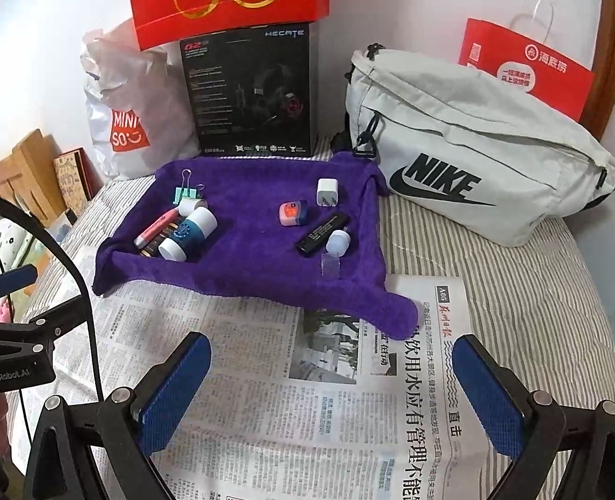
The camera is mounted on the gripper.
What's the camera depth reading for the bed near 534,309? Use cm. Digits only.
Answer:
25.7
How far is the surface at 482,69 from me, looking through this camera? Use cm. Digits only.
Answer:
29.3
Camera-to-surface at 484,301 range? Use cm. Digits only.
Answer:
27.2
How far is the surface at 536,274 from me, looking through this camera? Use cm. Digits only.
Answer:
28.9
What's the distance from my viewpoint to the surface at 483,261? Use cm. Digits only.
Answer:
30.9
